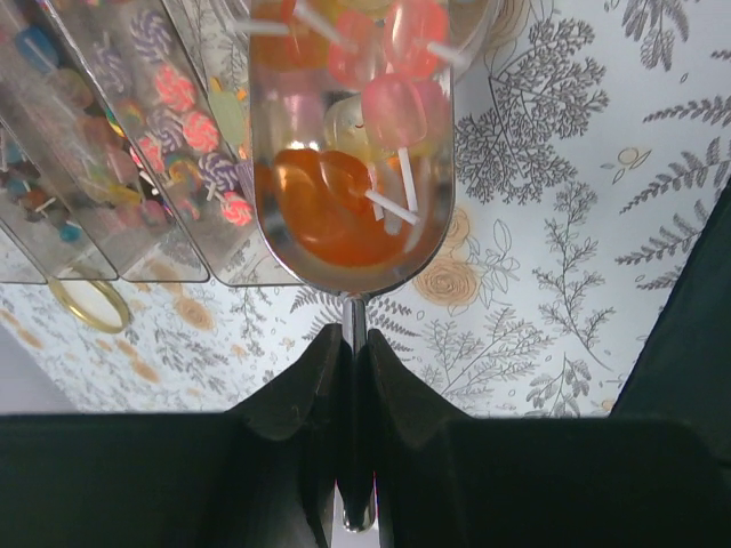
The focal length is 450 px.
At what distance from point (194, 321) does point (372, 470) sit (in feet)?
1.09

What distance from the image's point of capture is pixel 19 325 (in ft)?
1.88

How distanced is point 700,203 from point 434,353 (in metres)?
0.18

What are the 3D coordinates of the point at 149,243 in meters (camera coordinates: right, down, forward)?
(-0.164, -0.027, 0.352)

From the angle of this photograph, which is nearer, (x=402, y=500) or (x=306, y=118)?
(x=402, y=500)

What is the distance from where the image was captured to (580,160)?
19.6 cm

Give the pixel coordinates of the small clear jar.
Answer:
(472, 21)

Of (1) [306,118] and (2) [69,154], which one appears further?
(2) [69,154]

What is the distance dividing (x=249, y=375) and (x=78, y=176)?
22.5 centimetres

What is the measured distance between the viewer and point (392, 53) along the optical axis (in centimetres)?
12.4

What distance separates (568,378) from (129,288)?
14.58 inches

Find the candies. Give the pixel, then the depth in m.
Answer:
[394, 109], 0.125 m

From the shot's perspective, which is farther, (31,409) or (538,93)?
(31,409)

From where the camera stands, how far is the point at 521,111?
191 millimetres

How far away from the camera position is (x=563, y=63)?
0.572ft

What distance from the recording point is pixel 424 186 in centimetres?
12.8

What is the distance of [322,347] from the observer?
0.380 ft

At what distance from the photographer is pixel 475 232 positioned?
24.0 cm

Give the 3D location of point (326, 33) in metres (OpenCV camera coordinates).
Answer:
(-0.009, -0.069, 0.126)
